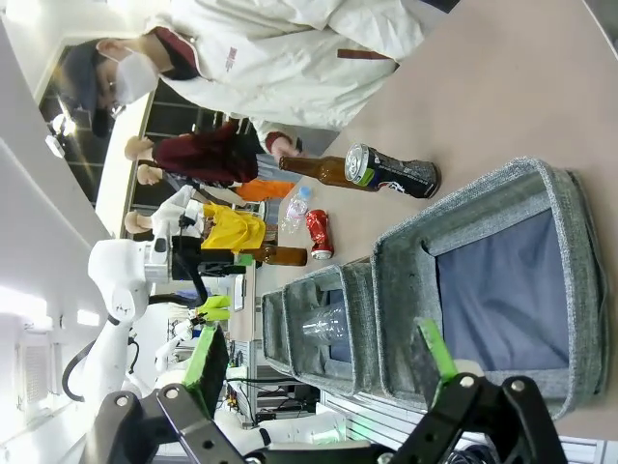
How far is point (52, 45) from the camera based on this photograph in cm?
331.2

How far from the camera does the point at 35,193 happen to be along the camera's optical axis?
232.4 centimetres

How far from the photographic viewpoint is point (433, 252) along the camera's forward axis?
46.9 cm

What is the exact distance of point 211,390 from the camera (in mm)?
111

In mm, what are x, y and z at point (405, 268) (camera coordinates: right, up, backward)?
(135, -40, -489)

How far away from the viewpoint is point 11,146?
182.5cm

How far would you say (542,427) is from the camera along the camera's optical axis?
0.228 ft

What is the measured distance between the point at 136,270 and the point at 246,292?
6.643ft

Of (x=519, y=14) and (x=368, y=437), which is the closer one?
(x=519, y=14)

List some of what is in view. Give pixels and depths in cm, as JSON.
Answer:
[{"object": "dark can", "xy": [391, 173], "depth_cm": 46.1}, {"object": "basket", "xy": [464, 242], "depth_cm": 41.2}]

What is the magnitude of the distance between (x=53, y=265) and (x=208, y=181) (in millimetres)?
1987

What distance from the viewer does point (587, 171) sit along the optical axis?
0.854 ft

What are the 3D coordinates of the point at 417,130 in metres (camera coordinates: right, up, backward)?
(0.176, 0.180, -0.540)

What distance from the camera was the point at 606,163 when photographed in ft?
0.781

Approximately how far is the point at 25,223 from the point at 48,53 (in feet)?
9.342

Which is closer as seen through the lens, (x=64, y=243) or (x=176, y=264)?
(x=176, y=264)

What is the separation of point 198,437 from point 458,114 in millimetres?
494

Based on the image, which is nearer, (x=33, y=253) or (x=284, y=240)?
(x=284, y=240)
